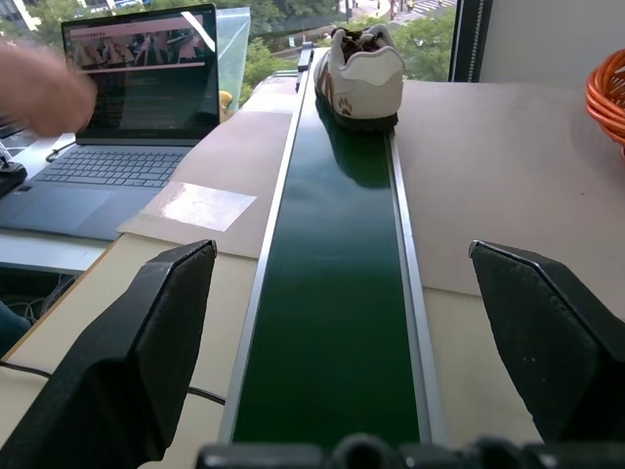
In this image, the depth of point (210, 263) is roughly 10 centimetres.
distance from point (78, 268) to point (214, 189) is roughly 17 centimetres
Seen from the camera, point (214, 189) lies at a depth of 33 centimetres.
